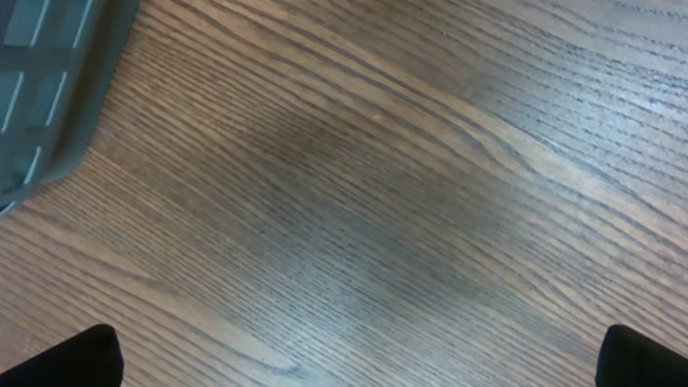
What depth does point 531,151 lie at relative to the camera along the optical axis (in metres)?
0.201

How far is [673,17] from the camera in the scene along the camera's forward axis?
179 millimetres

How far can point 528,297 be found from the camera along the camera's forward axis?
0.213 m

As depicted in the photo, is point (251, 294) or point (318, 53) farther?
point (251, 294)

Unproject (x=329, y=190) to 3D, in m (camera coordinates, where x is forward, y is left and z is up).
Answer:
(0.225, 0.007, 0.002)

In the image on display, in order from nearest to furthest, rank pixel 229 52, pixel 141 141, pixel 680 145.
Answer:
pixel 680 145, pixel 229 52, pixel 141 141

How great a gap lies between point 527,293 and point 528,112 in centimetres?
8.5

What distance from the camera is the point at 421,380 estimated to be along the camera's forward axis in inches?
9.19

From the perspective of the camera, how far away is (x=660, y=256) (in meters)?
0.196

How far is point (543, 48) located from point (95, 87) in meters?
0.216

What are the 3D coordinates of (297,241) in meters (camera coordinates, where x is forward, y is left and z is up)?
(0.235, 0.024, -0.025)

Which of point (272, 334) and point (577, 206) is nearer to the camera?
point (577, 206)

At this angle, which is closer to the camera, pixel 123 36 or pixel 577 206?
pixel 577 206

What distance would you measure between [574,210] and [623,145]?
35 mm

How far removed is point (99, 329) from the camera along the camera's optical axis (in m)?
0.091

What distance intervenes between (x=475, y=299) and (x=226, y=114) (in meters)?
0.154

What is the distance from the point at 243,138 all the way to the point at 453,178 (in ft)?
0.349

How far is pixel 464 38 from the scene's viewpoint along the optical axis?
19.8 cm

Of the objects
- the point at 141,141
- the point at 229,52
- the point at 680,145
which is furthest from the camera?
the point at 141,141

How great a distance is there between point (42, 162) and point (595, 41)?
25.4cm

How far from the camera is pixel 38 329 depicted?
0.287m

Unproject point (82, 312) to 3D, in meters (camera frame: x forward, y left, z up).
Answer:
(0.276, 0.159, -0.072)

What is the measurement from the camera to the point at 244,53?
0.729 ft
